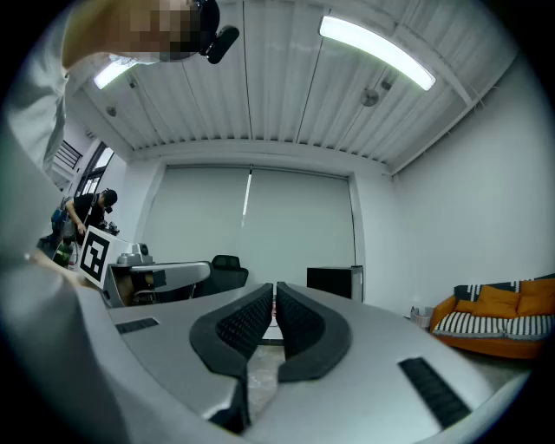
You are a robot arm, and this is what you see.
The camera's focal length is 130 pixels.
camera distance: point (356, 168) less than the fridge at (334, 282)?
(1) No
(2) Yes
1

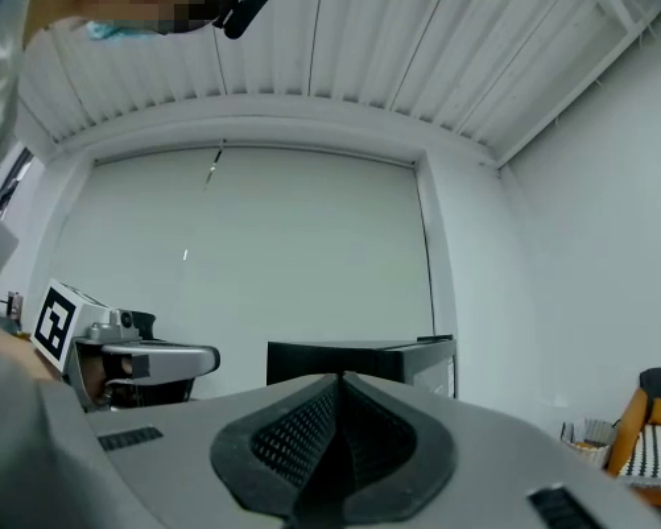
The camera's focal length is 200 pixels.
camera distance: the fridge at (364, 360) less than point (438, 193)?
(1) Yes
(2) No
1

